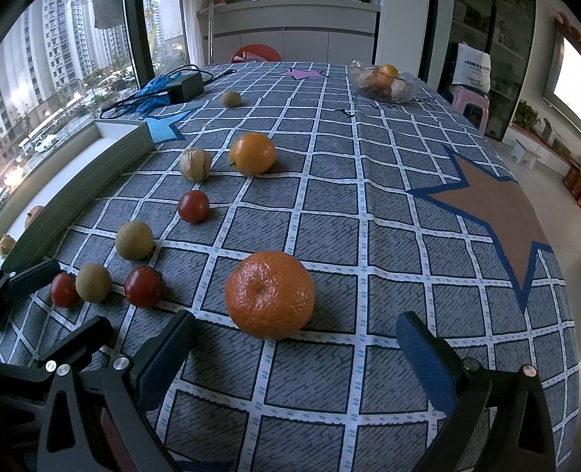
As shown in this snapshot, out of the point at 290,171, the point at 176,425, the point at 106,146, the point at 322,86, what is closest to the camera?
the point at 176,425

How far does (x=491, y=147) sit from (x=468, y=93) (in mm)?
1413

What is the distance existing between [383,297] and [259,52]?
142.9 centimetres

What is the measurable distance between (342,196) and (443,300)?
0.097 m

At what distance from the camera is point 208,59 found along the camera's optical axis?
1.239m

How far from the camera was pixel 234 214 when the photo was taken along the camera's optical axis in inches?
6.14

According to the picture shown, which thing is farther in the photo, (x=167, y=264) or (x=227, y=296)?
(x=167, y=264)

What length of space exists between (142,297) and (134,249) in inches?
1.43

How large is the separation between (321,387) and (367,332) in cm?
3.5

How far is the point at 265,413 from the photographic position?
83mm

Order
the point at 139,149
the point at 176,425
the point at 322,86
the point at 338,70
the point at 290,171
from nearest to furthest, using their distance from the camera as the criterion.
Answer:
the point at 176,425
the point at 290,171
the point at 139,149
the point at 322,86
the point at 338,70

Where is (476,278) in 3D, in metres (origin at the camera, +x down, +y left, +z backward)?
(0.027, -0.121, -0.120)

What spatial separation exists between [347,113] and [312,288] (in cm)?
25.4

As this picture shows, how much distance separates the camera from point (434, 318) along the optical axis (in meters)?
0.108

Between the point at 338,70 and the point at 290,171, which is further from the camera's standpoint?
the point at 338,70

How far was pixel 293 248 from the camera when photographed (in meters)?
0.139

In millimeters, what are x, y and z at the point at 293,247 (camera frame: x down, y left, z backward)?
(7, -2, -140)

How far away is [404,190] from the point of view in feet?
0.569

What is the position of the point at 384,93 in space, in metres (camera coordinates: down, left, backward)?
(-0.221, -0.143, -0.302)

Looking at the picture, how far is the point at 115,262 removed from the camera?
13.4 centimetres

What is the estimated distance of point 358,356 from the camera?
9.9 centimetres

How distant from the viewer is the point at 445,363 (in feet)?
0.196

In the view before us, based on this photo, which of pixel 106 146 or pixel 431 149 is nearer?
pixel 431 149
